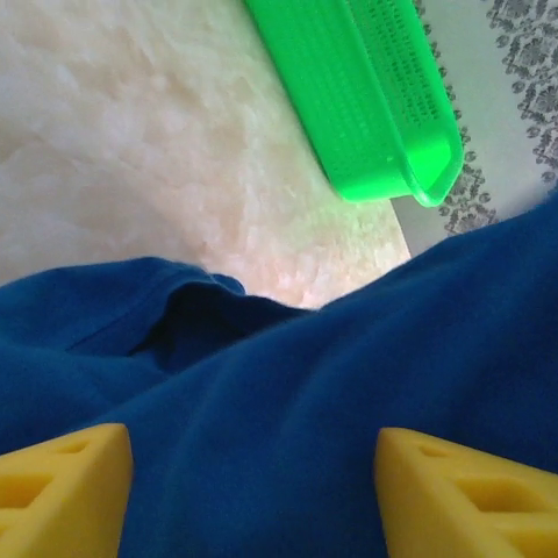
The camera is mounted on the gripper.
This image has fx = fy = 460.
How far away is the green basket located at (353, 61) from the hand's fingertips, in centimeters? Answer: 39.9 centimetres.
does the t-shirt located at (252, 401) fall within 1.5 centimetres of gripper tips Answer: No.
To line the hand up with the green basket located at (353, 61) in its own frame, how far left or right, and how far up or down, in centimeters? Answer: Right by 9.0 centimetres; up by 7.2 centimetres.
